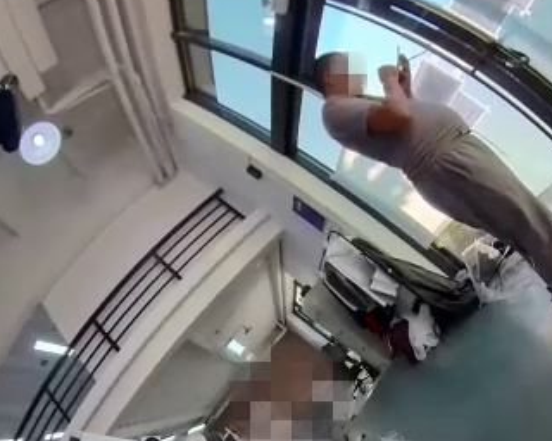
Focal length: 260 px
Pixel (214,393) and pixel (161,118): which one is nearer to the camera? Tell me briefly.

Looks like pixel (161,118).

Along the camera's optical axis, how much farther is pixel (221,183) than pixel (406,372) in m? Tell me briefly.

2.14 m more distance.

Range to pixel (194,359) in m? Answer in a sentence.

I'd say 4.44 m.

